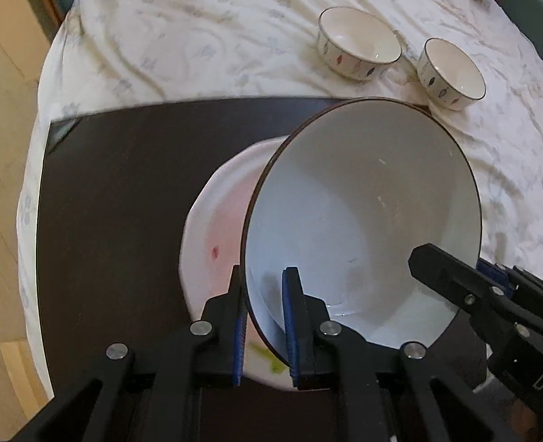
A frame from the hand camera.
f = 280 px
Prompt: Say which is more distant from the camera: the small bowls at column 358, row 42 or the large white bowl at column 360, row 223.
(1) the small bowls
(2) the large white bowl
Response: (1)

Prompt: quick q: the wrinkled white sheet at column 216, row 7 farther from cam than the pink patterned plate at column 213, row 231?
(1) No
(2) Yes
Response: (2)

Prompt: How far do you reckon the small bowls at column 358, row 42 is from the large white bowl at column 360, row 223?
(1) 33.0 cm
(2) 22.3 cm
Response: (1)

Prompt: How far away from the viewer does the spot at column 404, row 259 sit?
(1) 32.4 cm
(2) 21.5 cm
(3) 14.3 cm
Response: (3)

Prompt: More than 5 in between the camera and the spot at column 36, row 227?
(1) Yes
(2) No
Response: (1)

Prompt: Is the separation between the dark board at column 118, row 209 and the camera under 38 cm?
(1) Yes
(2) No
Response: (1)

